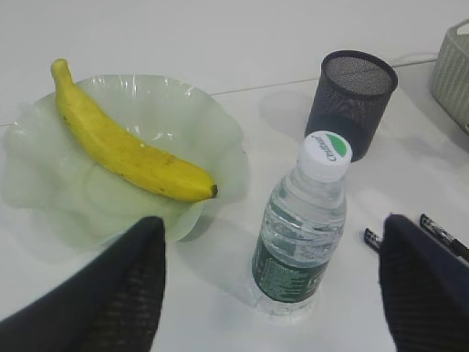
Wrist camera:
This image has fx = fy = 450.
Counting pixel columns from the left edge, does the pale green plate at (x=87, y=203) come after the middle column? No.
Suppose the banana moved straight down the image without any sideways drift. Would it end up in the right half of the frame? No.
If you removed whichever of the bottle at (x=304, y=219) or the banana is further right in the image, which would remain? The banana.
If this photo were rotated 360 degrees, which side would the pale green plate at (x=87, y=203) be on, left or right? Left.
